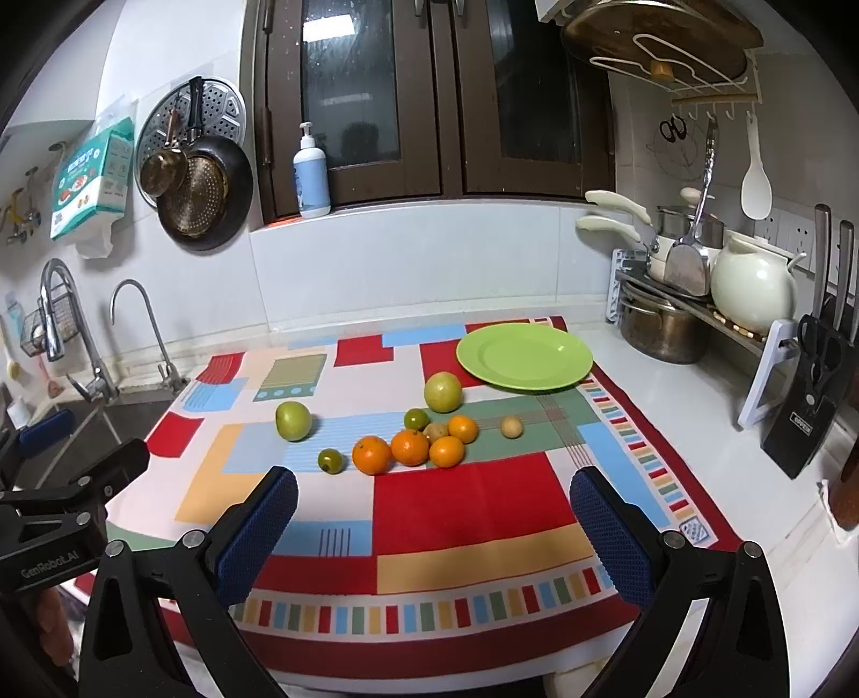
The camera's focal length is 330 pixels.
To grasp the larger yellow-green fruit at pixel (443, 391), the gripper must open about 47 millimetres.
Comparing how far the steel pot at pixel (663, 331) and the larger yellow-green fruit at pixel (443, 391) are from the camera, the farther is the steel pot.
The straight-line distance between the green plate at pixel (511, 355) and the steel pot at pixel (663, 331) is 285 millimetres.
